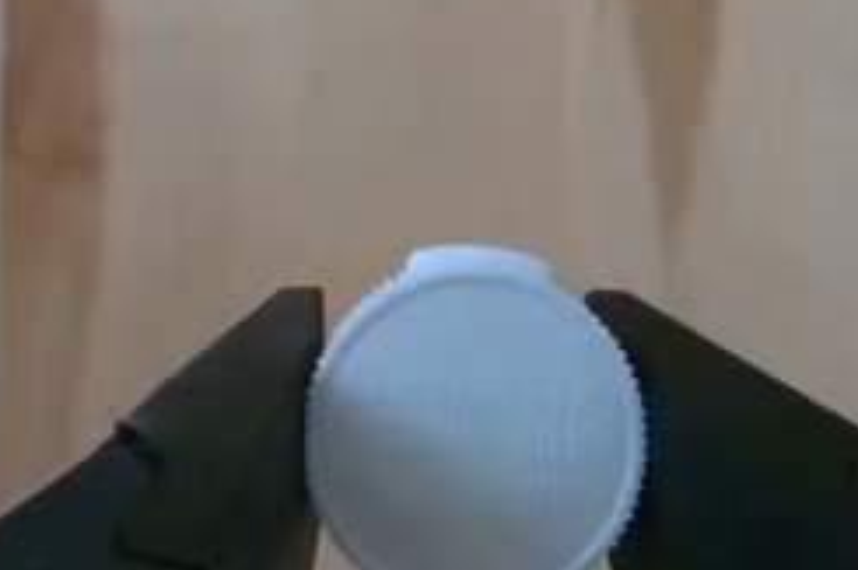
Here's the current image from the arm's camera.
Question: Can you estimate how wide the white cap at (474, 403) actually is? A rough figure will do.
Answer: 1 in

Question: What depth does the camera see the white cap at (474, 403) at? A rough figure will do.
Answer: 3 in

